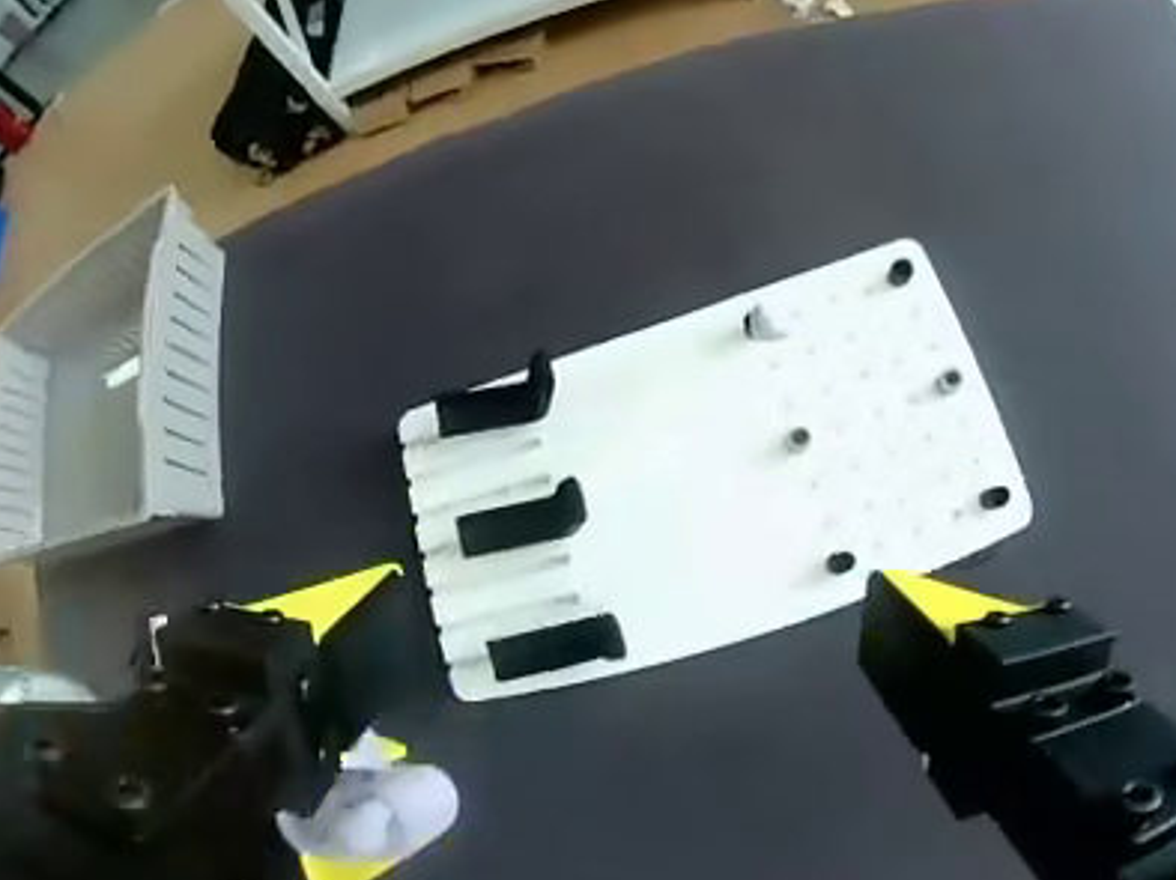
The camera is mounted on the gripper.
Input: the board near (753,442) how wide
Answer in cm. Spell it out.
Output: sixteen centimetres
Input: Depth comparison between the held case near (386,803) and the board near (753,442): which is farther?
Output: the board
